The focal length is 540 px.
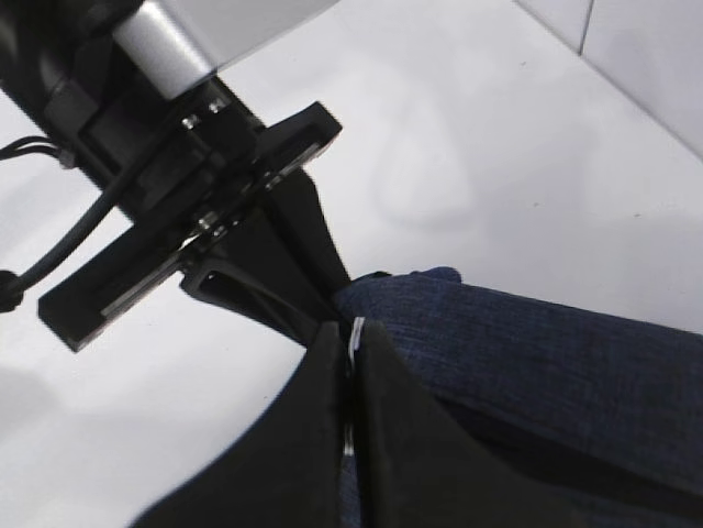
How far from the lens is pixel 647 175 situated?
42.9cm

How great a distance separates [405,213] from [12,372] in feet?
1.177

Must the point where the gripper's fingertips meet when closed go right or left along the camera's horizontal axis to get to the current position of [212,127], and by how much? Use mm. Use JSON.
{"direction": "left", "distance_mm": 48}

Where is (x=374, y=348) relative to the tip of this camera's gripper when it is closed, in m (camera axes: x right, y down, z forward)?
(0.005, -0.006, -0.020)

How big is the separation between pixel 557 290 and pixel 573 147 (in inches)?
5.07

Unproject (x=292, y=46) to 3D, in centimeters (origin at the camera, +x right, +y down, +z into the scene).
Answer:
(-6.4, -20.6, 56.8)

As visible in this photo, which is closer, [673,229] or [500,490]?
[500,490]

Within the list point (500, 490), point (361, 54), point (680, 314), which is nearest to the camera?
point (500, 490)

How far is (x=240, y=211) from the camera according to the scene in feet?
0.649

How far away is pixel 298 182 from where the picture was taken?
0.686 feet

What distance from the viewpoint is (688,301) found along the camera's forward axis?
38.3 centimetres

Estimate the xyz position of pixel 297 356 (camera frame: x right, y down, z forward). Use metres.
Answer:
(-0.044, 0.088, 0.419)

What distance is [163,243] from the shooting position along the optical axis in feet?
0.613

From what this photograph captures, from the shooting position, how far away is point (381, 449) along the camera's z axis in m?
0.072

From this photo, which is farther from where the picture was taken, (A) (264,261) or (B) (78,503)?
(B) (78,503)

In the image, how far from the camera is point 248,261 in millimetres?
199

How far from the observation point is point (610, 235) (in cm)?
41.4

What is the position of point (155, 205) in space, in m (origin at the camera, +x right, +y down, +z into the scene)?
(-0.069, -0.013, 0.189)

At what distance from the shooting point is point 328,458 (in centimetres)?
7.0

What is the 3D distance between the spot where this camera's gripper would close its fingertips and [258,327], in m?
0.325

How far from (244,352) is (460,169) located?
0.773ft

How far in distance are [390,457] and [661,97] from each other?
1.348 feet

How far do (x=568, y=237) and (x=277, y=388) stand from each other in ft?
0.828

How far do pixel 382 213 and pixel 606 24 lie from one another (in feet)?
0.713

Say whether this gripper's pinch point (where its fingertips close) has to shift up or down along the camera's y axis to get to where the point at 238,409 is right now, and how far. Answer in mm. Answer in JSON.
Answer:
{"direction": "down", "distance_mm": 100}

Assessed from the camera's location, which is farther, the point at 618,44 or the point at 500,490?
the point at 618,44

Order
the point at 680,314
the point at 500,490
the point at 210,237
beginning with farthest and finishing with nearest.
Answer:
the point at 680,314, the point at 210,237, the point at 500,490
